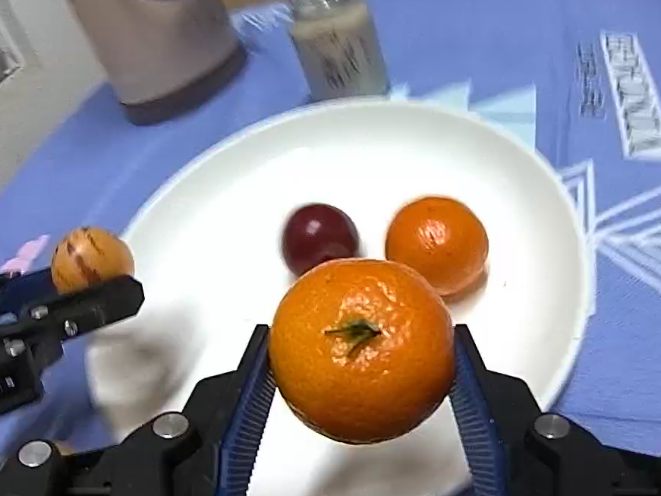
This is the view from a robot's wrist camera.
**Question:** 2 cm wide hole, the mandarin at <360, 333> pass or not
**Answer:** no

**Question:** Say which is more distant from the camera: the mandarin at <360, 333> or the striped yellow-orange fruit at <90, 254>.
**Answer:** the striped yellow-orange fruit

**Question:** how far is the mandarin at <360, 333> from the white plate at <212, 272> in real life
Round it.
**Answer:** ~19 cm

